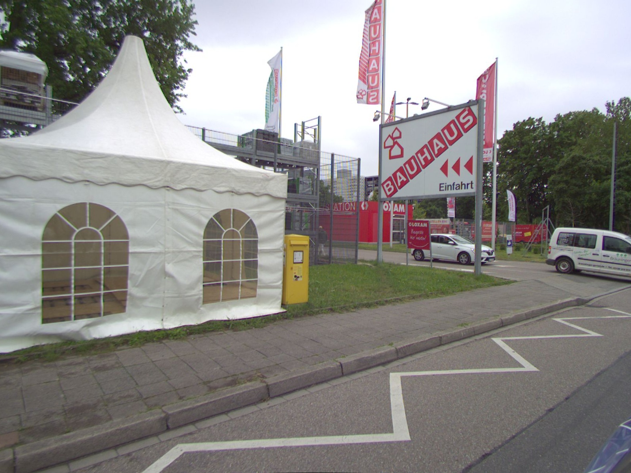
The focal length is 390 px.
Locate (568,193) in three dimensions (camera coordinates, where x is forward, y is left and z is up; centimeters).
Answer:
(4974, -3230, 524)

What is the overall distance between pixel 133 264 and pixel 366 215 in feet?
95.9

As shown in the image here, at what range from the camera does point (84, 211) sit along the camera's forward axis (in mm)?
4998

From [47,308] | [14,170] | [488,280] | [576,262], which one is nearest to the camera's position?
[14,170]

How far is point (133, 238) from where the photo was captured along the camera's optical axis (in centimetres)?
532

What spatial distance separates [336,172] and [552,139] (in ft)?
208

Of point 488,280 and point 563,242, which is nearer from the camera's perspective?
point 488,280

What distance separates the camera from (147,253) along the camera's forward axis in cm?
543

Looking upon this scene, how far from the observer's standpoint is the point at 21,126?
9817 mm

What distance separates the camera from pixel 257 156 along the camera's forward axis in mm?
12821

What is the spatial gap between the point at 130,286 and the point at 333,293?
386 centimetres

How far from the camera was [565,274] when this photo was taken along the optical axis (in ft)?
48.6

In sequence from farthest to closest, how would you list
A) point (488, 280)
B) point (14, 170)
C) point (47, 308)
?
point (488, 280) > point (47, 308) > point (14, 170)

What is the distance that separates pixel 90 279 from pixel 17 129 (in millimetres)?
4455

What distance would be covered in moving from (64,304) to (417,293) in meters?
6.92

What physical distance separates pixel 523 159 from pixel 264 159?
6782cm

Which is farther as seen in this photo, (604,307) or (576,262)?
(576,262)

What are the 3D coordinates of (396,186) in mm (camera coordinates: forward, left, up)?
(14800, -3087, 1826)

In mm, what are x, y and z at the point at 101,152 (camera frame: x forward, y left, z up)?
(5064, 2756, 1043)

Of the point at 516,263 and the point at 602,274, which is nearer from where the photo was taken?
the point at 602,274

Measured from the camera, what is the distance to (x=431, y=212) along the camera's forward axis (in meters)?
67.0

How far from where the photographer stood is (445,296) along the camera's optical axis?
910cm

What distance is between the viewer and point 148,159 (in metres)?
5.42
